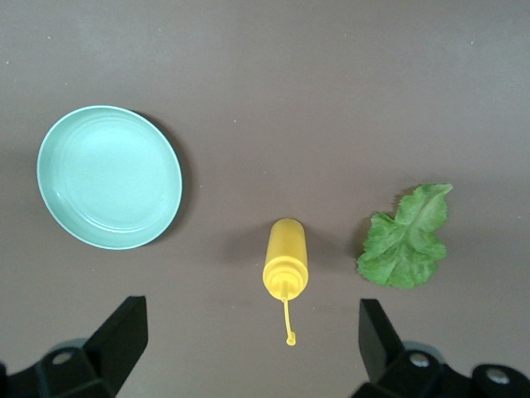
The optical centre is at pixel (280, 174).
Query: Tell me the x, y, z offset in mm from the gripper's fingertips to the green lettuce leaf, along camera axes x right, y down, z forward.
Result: 181, 42, 334
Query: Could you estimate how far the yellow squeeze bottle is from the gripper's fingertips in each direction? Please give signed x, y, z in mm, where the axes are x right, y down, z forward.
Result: 18, 29, 168
